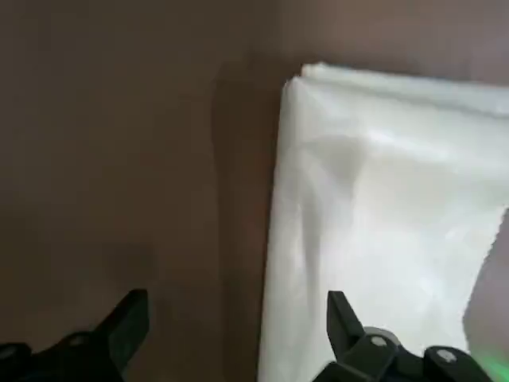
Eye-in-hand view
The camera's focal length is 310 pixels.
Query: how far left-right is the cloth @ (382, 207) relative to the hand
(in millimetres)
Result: right by 86 mm
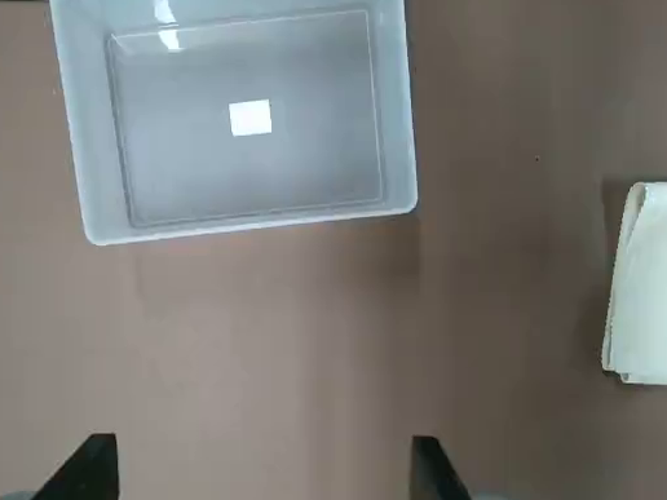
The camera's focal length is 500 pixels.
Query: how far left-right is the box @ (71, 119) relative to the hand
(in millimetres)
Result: left by 208 mm
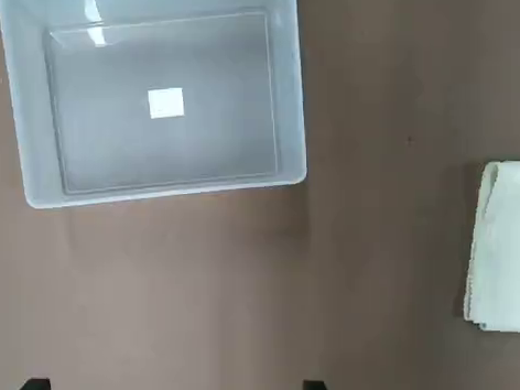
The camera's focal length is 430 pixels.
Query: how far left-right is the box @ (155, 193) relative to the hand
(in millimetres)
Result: left by 52 mm
